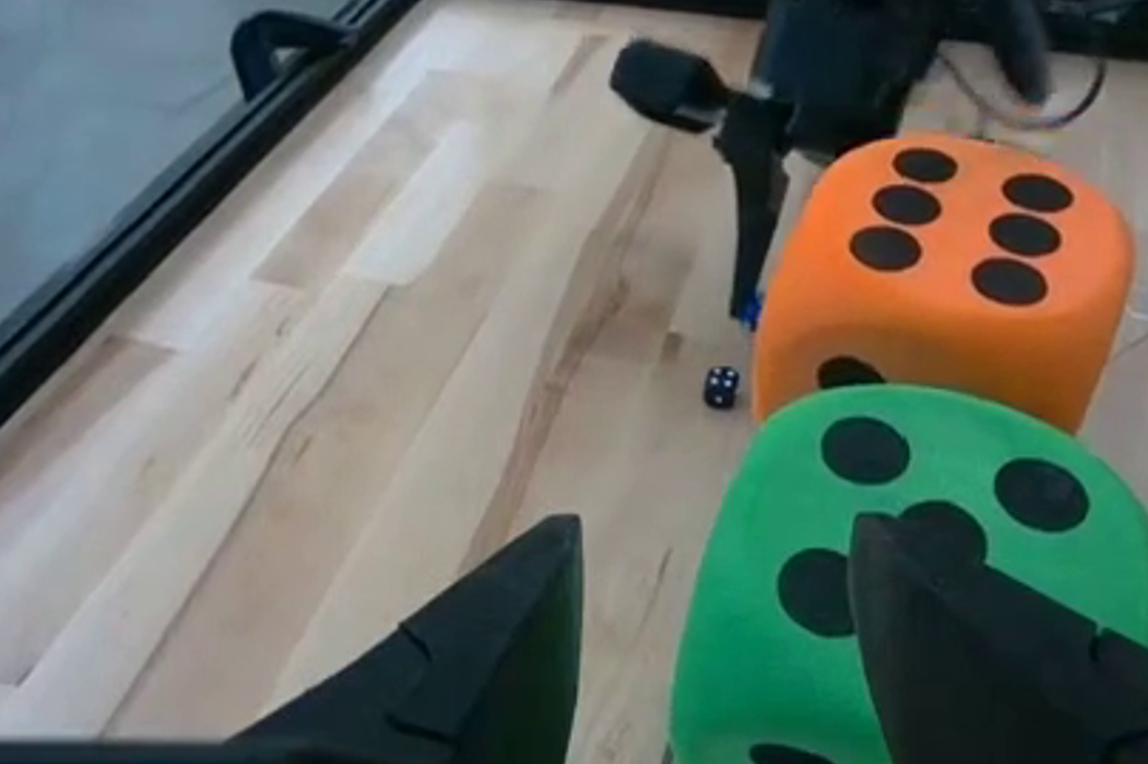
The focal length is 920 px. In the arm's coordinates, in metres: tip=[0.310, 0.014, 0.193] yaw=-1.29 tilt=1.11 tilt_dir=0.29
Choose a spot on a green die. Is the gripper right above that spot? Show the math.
Green die: at (919, 453)
Where the gripper would land: (716, 650)
Error right in the image ≈ 0.035 m
Error up in the image ≈ 0.035 m
Image right, in the arm's axes = (cos(yaw), sin(yaw)) = (cos(-1.29), sin(-1.29)) = (0.277, -0.961)
Image up, in the arm's axes = (-sin(yaw), cos(yaw)) = (0.961, 0.277)
Move = error right × image right + error up × image up = 0.035 × (0.277, -0.961) + 0.035 × (0.961, 0.277) = (0.043, -0.024) m
Goal = tip + move = (0.310, 0.014) + (0.043, -0.024) = (0.353, -0.010) m
Length of the move = √(0.043² + (-0.024)²) = 0.049 m
Lined up (within 0.02 m)? 0.049 ≥ 0.02, so no
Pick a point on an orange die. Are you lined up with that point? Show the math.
Orange die: at (950, 282)
Where the gripper would land: (716, 650)
Error right in the image ≈ 0.060 m
Error up in the image ≈ 0.099 m
Image right, in the arm's axes = (cos(yaw), sin(yaw)) = (cos(-1.29), sin(-1.29)) = (0.277, -0.961)
Image up, in the arm's axes = (-sin(yaw), cos(yaw)) = (0.961, 0.277)
Move = error right × image right + error up × image up = 0.060 × (0.277, -0.961) + 0.099 × (0.961, 0.277) = (0.112, -0.030) m
Goal = tip + move = (0.310, 0.014) + (0.112, -0.030) = (0.422, -0.016) m
Length of the move = √(0.112² + (-0.030)²) = 0.116 m
Lined up (within 0.02 m)? 0.116 ≥ 0.02, so no
